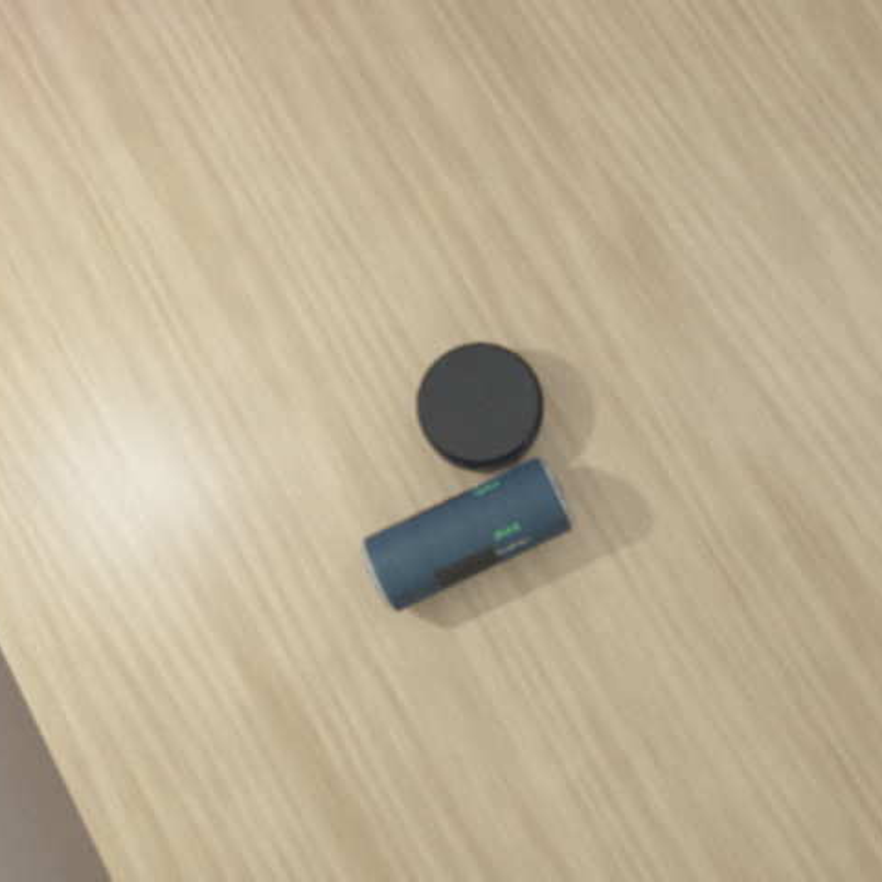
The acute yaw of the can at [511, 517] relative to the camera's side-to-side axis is 24°.
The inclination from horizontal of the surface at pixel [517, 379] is 0°.
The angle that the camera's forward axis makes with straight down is 11°.
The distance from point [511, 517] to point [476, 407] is 80 millimetres.
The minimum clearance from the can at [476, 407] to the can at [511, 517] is 5 millimetres.
